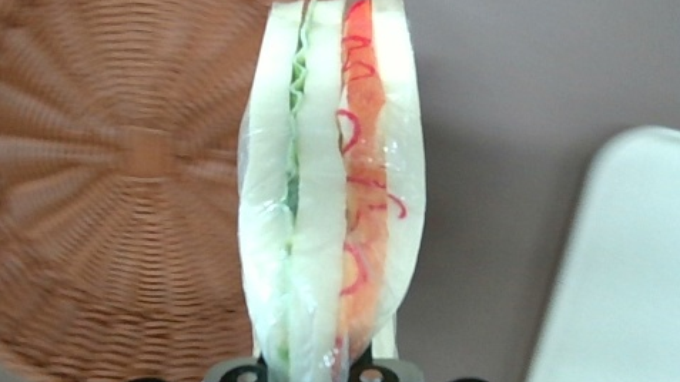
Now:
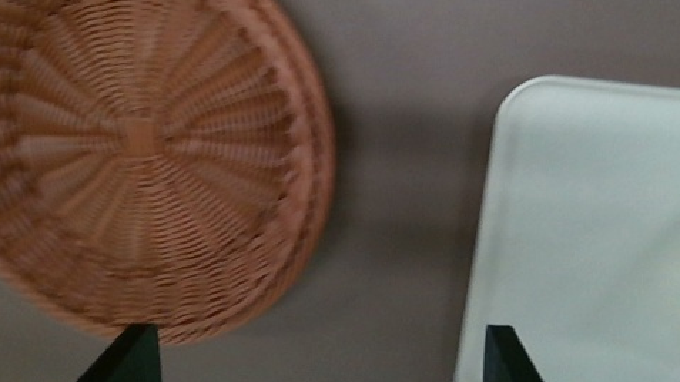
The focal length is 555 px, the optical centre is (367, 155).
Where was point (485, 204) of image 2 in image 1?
[561, 273]
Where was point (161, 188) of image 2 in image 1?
[165, 217]
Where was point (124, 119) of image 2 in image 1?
[129, 127]
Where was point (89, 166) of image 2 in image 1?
[75, 180]
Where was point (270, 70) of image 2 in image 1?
hidden
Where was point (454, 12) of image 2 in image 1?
[554, 39]
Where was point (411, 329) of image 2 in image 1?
out of view
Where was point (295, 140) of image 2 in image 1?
hidden
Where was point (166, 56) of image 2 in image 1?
[191, 55]
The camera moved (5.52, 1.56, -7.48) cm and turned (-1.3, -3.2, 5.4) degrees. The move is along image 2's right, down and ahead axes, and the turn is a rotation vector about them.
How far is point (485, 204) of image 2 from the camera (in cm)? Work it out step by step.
Same point in image 1: (561, 273)
Lens distortion: small
Corrected for the turn = (561, 273) rotated by (1.3, 3.2, -5.4) degrees = (606, 242)
Disparity in x = 606 - 485 = 121 px
Pixels from centre = 606 - 367 = 239 px
Depth = (focal length × move right - pixels from centre × move ahead) / disparity = (555 × 5.52 - 239 × (-7.48)) / 121 = (3063.6 - (-1787.72)) / 121 = 4851.32 / 121 = 40.1 cm
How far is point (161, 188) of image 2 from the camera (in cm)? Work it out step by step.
Same point in image 1: (165, 217)
Lens distortion: small
Corrected for the turn = (165, 217) rotated by (1.3, 3.2, -5.4) degrees = (206, 220)
Disparity in x = 206 - 161 = 45 px
Pixels from centre = 206 - 367 = -161 px
Depth = (focal length × move right - pixels from centre × move ahead) / disparity = (555 × 5.52 - (-161) × (-7.48)) / 45 = (3063.6 - 1204.28) / 45 = 1859.32 / 45 = 41.3 cm
